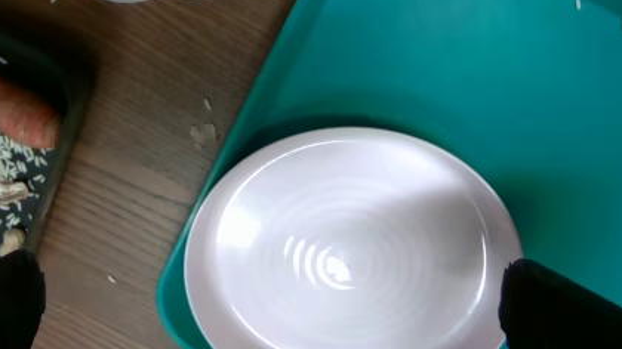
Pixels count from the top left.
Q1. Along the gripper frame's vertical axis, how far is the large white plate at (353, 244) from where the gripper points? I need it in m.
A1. down: 0.126 m

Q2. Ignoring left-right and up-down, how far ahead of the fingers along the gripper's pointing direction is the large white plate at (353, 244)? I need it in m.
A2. around 0.150 m

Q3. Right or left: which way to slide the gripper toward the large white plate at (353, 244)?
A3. right

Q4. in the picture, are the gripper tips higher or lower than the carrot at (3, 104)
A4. lower

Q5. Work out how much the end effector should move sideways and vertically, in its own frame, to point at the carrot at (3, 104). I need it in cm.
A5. left: 14.2 cm, down: 3.6 cm

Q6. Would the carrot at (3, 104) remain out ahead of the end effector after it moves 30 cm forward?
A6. no

